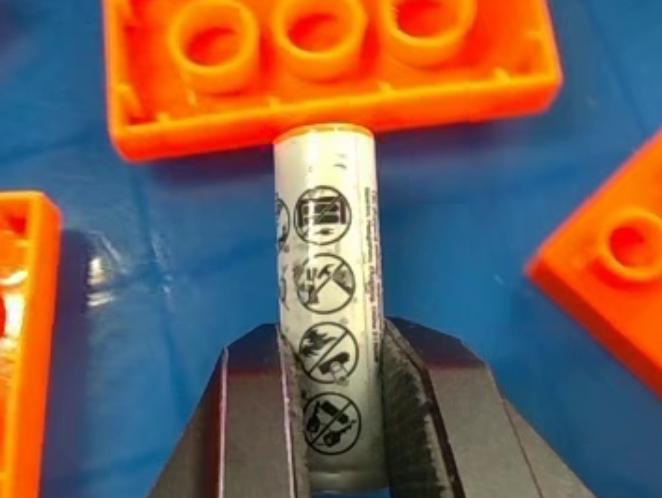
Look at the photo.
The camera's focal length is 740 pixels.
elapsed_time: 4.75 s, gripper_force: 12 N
How far does the battery @ (328, 296) lie from the point of view of this shot (centimetres)? No need to be exact. Just the number.
Answer:
9
What depth does the camera see the spot at (131, 57) at (centimetres)? No need to be exact. Just the number.
Answer:
11
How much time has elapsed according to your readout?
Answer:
The elapsed time is 4.75 s.
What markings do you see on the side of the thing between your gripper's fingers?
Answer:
It has a column of black circular prohibition symbols, along with some small print.
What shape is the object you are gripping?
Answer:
A slim cylinder.
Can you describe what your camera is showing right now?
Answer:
A dark gripper is holding a pale battery marked with warning symbols over a blue surface, with bright orange plastic toy bricks around it.
